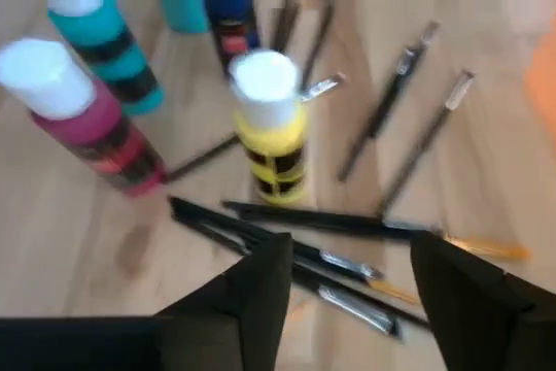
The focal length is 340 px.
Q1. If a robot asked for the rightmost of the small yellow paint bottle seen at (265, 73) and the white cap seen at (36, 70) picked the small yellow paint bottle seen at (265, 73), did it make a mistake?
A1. no

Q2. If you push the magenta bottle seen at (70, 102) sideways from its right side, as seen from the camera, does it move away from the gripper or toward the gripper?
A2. away from the gripper

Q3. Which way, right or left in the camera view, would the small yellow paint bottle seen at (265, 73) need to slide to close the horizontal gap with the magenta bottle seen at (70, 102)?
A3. left

